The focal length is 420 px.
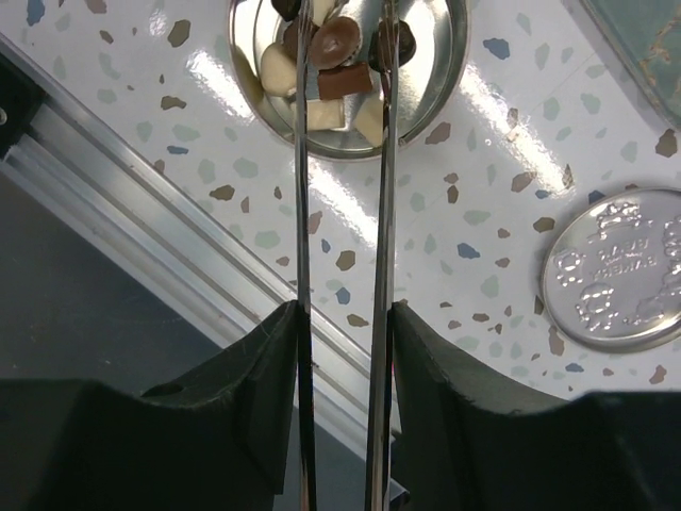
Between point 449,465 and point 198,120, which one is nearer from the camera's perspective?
point 449,465

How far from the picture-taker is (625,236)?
1.044 feet

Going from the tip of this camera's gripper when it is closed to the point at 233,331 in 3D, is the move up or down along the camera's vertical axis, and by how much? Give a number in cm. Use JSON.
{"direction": "down", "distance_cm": 4.3}

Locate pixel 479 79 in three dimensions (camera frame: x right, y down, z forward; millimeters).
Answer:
(90, -126, 287)

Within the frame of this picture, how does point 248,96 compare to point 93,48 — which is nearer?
point 248,96

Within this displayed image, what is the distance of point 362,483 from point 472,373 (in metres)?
0.394

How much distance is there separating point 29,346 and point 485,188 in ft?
1.404

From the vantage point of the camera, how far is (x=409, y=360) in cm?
10.7

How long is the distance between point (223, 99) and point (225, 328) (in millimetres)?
188

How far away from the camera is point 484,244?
32.9cm

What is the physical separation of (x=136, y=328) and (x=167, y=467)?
365 mm

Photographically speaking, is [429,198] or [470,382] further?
[429,198]

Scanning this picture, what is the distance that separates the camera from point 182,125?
31.1 centimetres

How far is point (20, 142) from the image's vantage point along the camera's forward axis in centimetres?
32.1

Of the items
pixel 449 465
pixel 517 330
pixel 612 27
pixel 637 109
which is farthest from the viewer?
pixel 517 330

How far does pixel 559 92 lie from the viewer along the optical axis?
0.940ft

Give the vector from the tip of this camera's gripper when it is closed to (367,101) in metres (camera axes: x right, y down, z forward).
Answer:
(0.014, -0.125, 0.130)

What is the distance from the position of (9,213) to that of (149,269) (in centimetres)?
12.2

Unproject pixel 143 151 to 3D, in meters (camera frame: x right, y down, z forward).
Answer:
(-0.158, -0.085, 0.319)

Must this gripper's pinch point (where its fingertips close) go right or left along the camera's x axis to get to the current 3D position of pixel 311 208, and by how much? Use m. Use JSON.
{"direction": "left", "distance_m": 0.028}

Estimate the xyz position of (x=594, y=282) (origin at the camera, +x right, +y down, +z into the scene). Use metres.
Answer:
(0.197, 0.017, 0.333)

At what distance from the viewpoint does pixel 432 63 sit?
11.12 inches

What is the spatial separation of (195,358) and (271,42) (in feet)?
0.886

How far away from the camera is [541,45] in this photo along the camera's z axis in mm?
277

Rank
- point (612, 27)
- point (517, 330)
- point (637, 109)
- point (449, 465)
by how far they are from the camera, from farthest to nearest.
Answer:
point (517, 330)
point (637, 109)
point (612, 27)
point (449, 465)

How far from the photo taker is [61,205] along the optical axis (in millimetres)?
336

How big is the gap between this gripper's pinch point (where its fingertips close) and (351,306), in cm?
20.7
